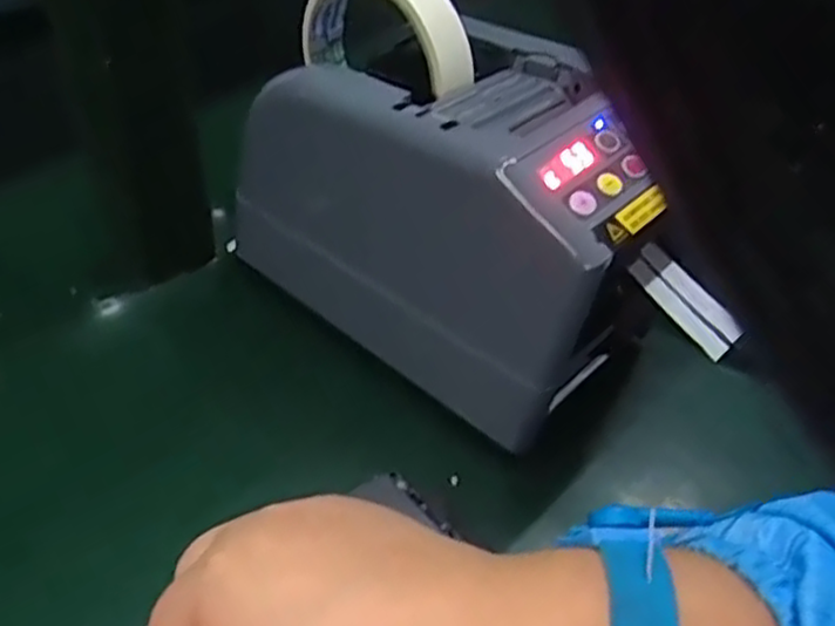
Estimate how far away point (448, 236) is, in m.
0.318
